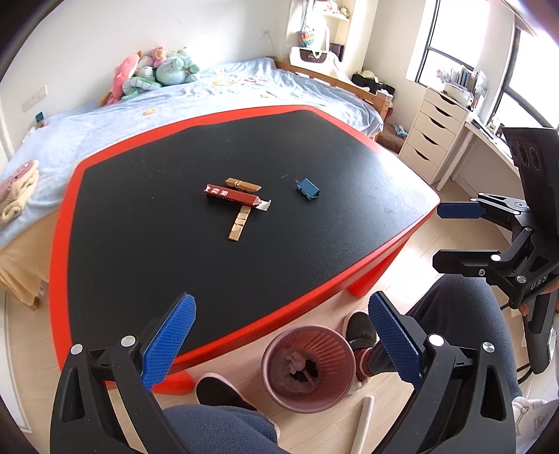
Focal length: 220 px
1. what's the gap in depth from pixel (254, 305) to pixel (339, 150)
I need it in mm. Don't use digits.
two hundred eighteen millimetres
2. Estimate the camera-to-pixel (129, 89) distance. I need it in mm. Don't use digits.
seven hundred ninety millimetres
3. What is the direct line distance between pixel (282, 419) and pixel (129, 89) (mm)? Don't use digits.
one thousand six hundred eighty-eight millimetres
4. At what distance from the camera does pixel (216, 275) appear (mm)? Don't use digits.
two hundred twenty-three millimetres
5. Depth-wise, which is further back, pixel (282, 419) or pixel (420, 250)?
pixel (420, 250)
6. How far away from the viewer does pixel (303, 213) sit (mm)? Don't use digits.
two hundred ninety-four millimetres
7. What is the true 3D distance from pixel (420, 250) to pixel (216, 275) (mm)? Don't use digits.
one thousand thirty-two millimetres
